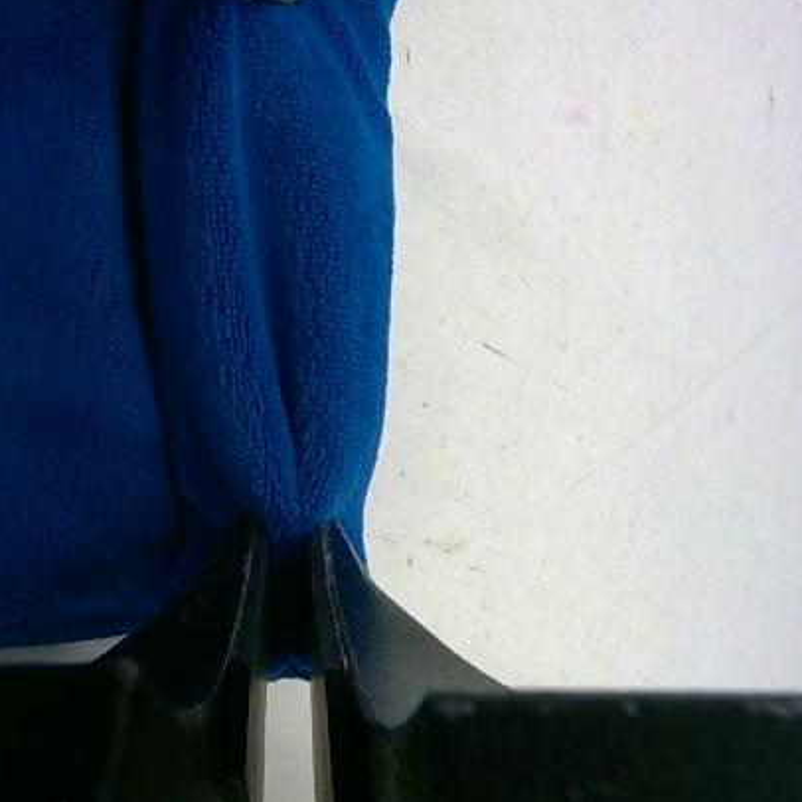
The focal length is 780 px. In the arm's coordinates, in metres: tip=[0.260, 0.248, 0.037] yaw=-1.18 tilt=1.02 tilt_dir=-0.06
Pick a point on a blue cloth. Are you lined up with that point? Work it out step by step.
Blue cloth: pixel (18, 236)
Going straight down, the gripper lands at: (211, 525)
Gap right in the image ≈ -0.045 m
Gap up in the image ≈ 0.055 m
Image right, in the arm's axes = (cos(yaw), sin(yaw)) = (cos(-1.18), sin(-1.18)) = (0.381, -0.925)
Image up, in the arm's axes = (-sin(yaw), cos(yaw)) = (0.925, 0.381)
Move = gap right × image right + gap up × image up = -0.045 × (0.381, -0.925) + 0.055 × (0.925, 0.381) = (0.034, 0.063) m
New position = tip + move = (0.260, 0.248) + (0.034, 0.063) = (0.294, 0.311) m
Length of the move = √(0.034² + 0.063²) = 0.072 m
Lined up (within 0.02 m)? 0.072 ≥ 0.02, so no
